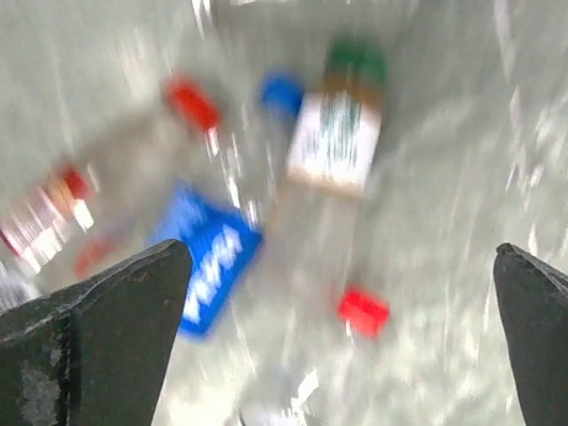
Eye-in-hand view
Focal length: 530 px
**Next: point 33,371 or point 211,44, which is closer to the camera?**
Point 33,371.

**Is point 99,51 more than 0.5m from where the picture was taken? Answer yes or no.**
No.

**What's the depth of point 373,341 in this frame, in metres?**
Approx. 0.368m.

